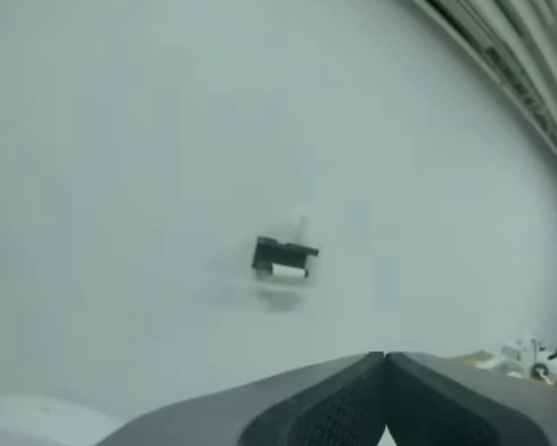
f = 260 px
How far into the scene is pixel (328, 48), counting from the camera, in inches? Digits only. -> 36.3
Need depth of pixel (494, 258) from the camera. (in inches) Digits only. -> 51.0
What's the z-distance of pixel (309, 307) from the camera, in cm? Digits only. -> 88.5
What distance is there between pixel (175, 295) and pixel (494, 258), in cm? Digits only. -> 178.0
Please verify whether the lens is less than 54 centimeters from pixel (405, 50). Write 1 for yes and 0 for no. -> 0
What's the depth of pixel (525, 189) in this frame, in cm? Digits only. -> 148.3
